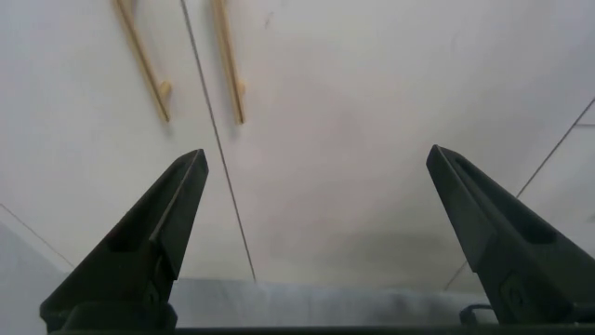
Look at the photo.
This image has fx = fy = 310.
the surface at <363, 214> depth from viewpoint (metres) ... 0.469
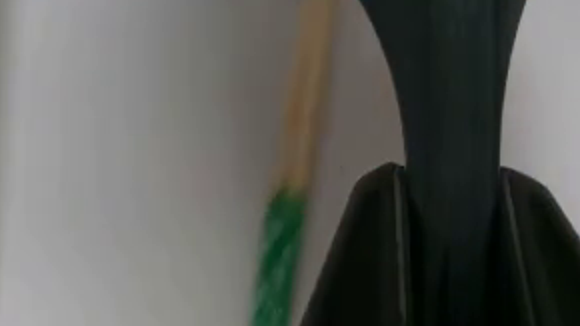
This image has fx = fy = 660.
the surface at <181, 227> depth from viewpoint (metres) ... 0.256
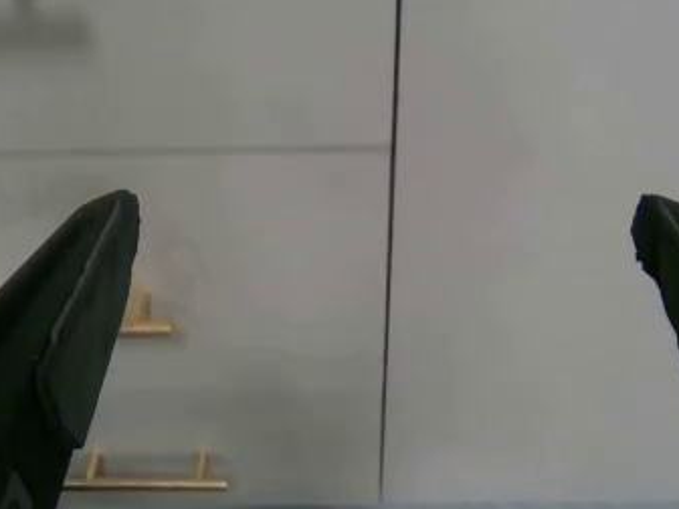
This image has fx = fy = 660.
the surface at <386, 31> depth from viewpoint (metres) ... 0.287
